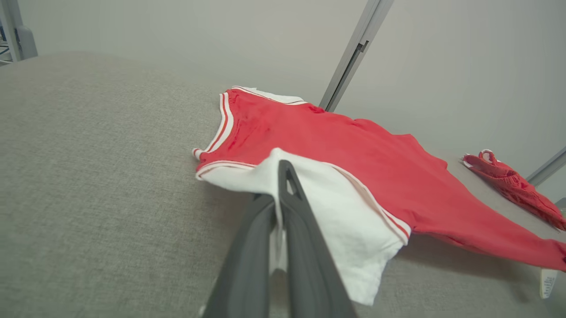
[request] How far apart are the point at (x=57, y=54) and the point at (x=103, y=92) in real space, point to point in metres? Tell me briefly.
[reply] ~0.190 meters
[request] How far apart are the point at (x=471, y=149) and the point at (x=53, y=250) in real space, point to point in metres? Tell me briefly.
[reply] ~1.223 meters
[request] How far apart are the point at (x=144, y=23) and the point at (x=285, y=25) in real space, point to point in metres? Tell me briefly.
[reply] ~0.422 meters
